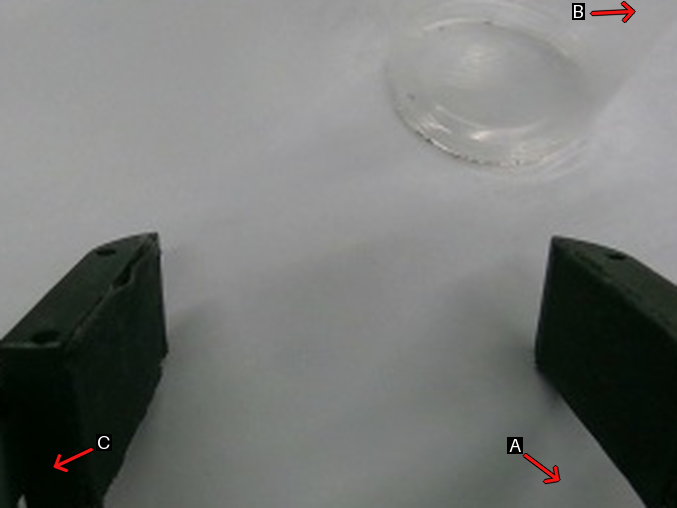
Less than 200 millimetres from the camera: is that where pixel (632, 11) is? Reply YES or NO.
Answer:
YES
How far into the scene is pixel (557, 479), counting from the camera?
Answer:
95 millimetres
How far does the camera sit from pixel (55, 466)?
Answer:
60 millimetres
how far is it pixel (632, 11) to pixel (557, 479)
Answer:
123 millimetres
